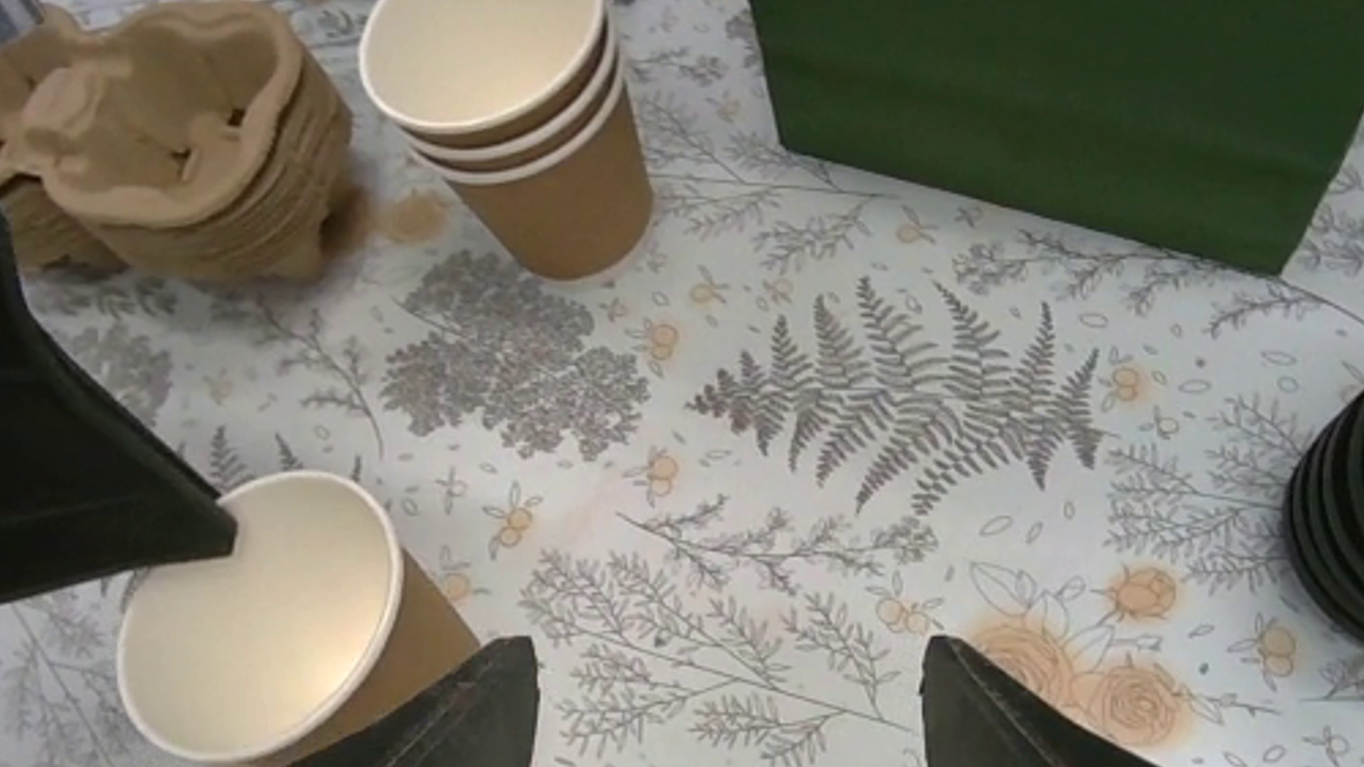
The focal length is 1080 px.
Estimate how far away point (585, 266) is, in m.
0.440
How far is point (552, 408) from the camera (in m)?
0.440
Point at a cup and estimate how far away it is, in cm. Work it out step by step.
Pixel: (476, 50)
Endpoints: (365, 79), (603, 0)
Span in the image = sqrt((603 - 365)^2 + (79 - 0)^2) = 251 px
Physical span: about 8.6 cm
Distance from the camera = focal length * physical span / span in the image = 1080 * 8.6 / 251 = 37.0 cm
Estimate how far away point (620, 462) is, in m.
0.426
